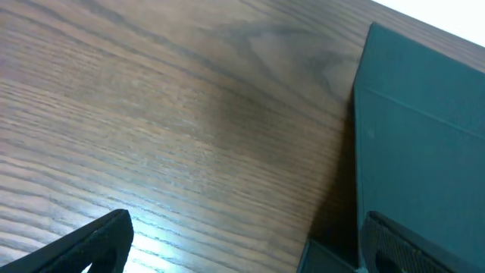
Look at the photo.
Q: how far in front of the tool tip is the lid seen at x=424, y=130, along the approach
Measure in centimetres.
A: 17.5 cm
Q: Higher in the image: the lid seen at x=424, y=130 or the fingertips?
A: the lid seen at x=424, y=130
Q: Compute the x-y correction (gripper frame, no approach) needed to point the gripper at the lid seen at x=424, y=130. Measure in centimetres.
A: 19.9 cm to the right, 4.0 cm down
